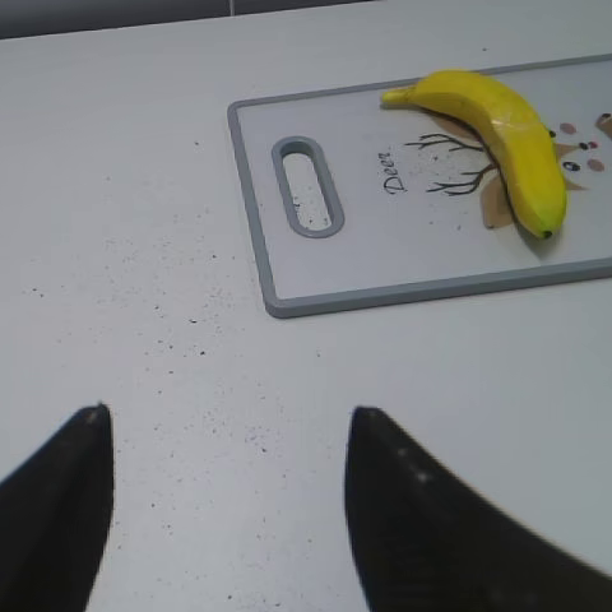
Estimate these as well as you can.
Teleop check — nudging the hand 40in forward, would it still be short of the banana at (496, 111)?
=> no
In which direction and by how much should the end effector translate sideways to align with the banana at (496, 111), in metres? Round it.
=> Maybe 0.20m to the right.
